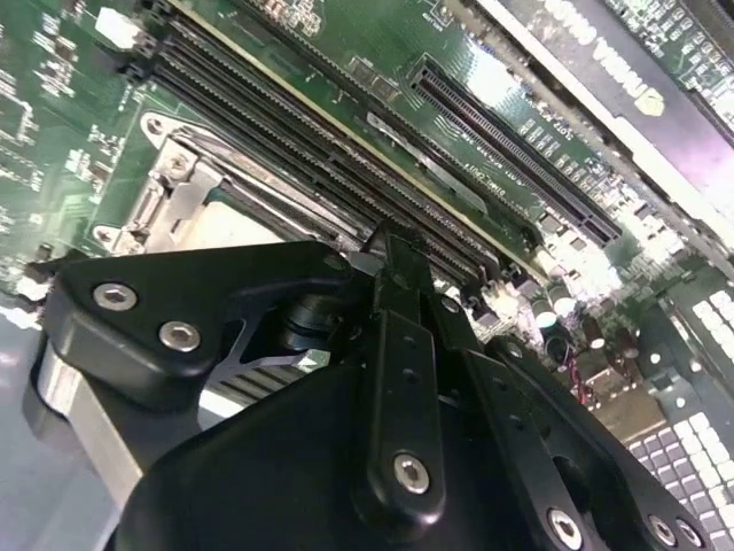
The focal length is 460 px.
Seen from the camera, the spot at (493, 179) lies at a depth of 6.2 in.
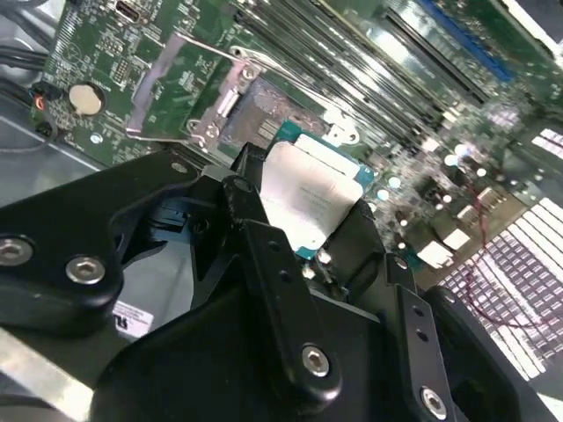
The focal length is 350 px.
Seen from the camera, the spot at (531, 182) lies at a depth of 9.2 in.
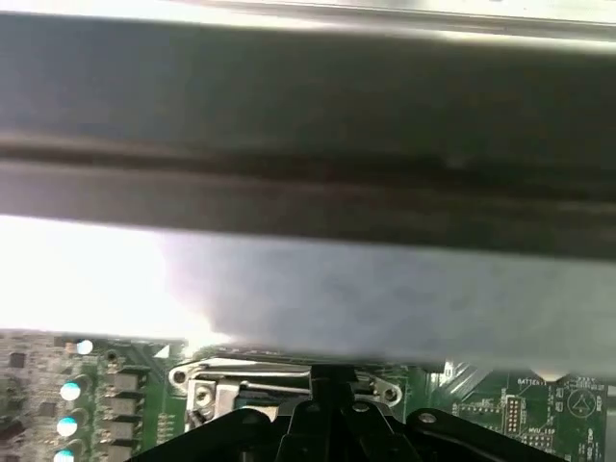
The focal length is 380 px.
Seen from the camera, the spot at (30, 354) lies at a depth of 6.8 in.
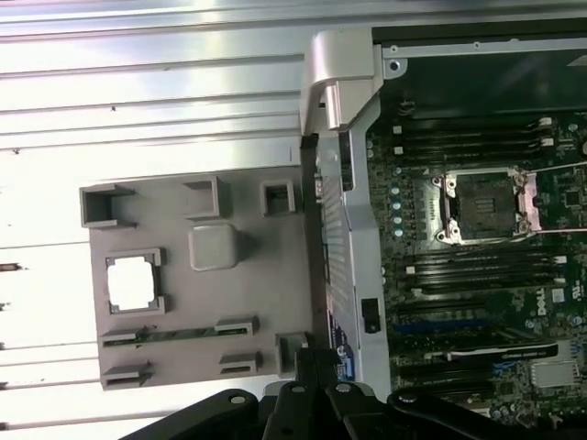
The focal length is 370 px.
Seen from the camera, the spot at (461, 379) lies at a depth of 13.9 in.
